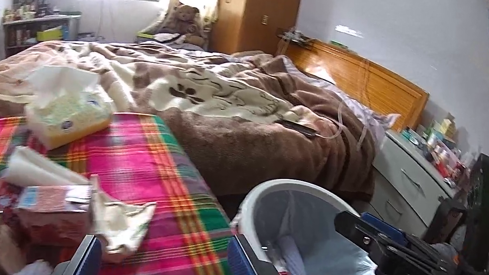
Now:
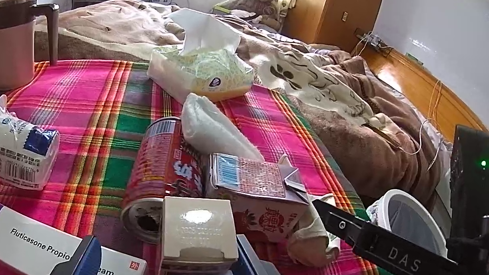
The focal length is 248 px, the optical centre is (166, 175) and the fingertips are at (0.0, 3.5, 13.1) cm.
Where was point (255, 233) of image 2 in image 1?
[66, 239]
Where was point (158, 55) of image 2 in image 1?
[29, 110]
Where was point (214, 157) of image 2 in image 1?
[25, 189]
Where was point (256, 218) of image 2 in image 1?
[60, 228]
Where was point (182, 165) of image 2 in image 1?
[4, 198]
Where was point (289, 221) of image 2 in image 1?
[80, 227]
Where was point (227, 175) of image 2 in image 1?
[28, 200]
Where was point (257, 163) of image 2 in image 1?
[54, 188]
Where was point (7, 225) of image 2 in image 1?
out of view
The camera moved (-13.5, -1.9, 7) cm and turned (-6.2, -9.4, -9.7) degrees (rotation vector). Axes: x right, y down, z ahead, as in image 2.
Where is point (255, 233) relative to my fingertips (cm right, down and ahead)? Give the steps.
In image 1: (66, 239)
Lens distortion: too large to triangulate
Estimated depth ≈ 17.1 cm
Right of the camera ≈ 6.6 cm
Down from the camera ≈ 4.3 cm
From the fingertips = (right, down, depth) - fingertips = (6.6, 4.3, 17.1) - (0.0, 3.5, 13.1) = (6.6, 0.8, 4.0) cm
Between the fingers? no
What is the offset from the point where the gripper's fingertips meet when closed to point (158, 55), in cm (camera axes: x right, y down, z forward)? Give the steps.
In image 1: (29, 110)
Lens distortion: too large to triangulate
Estimated depth ≈ 30.6 cm
Right of the camera ≈ -1.2 cm
Down from the camera ≈ -16.3 cm
From the fingertips = (right, down, depth) - fingertips = (-1.2, -16.3, 30.6) - (0.0, 3.5, 13.1) = (-1.2, -19.8, 17.5) cm
Between the fingers? no
